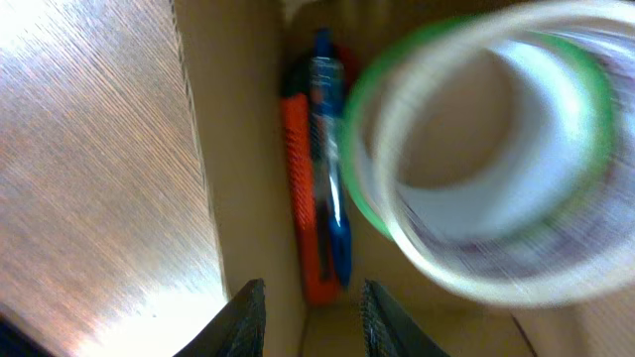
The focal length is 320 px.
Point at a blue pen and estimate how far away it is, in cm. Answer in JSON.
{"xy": [327, 83], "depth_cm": 14.6}
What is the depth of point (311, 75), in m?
0.148
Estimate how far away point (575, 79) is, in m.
0.120
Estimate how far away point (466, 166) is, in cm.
16.8
